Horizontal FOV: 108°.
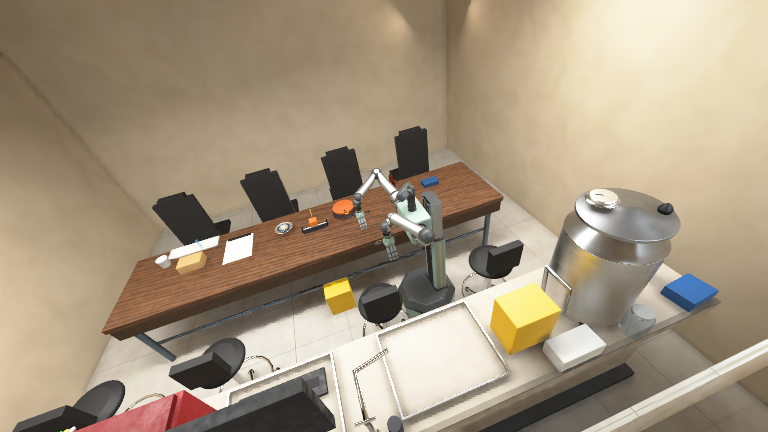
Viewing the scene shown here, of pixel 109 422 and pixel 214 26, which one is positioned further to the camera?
pixel 214 26

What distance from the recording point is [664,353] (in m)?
2.246

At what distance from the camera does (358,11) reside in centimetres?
373.6

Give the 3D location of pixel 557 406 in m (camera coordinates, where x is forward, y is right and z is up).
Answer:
(2.041, 1.262, -1.385)

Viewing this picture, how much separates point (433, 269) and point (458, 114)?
3081 mm

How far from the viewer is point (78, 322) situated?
2878mm

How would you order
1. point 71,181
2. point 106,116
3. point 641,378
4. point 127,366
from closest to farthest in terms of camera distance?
point 641,378 < point 127,366 < point 71,181 < point 106,116

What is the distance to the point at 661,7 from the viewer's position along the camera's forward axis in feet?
5.885

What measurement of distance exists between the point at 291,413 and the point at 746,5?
9.568 feet

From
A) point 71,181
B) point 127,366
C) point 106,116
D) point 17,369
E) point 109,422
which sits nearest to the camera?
point 109,422

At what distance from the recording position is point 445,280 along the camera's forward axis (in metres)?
2.666

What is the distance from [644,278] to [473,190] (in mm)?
1812

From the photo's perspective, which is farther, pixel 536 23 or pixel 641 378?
pixel 536 23

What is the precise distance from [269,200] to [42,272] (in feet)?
7.080

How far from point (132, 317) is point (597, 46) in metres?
4.441

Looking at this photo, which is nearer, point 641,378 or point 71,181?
point 641,378

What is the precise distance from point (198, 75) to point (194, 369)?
3.539 metres

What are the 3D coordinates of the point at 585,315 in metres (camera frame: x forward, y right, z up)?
(1.582, 1.136, -0.561)

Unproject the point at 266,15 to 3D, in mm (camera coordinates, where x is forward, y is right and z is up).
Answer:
(3472, -1454, 2481)

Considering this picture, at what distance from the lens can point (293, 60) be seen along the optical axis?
383.0 cm

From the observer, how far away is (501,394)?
4.698 ft

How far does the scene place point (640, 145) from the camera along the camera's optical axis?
2160 mm

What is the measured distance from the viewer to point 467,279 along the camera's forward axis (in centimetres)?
279.4
